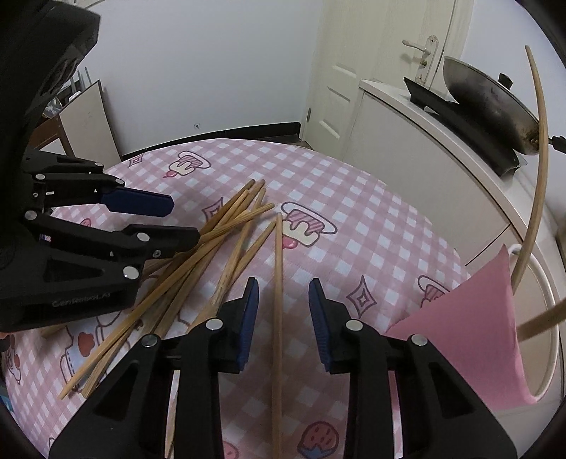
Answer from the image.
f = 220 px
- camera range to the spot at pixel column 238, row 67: 42 in
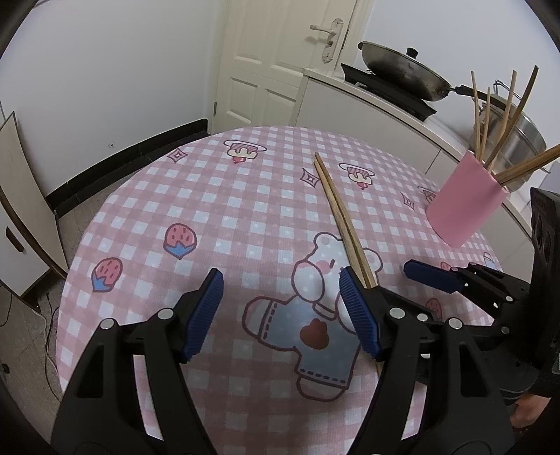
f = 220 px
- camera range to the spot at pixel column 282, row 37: 35 in
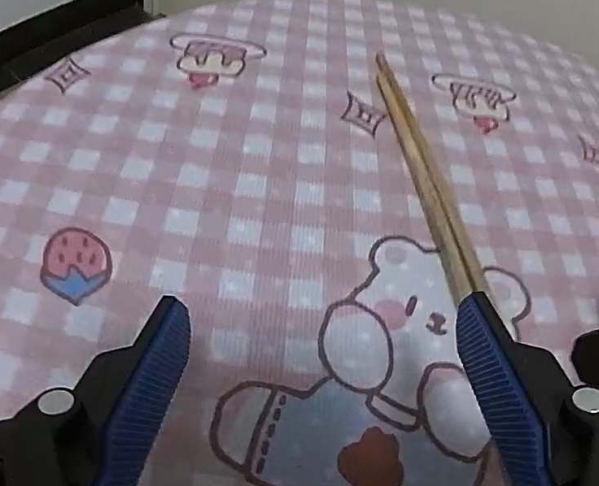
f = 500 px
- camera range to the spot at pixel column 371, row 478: 5 in
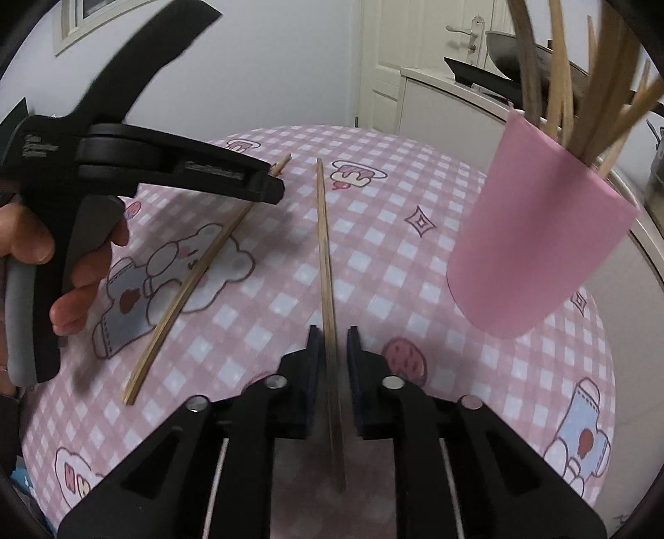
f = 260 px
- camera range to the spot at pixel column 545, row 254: 3 in
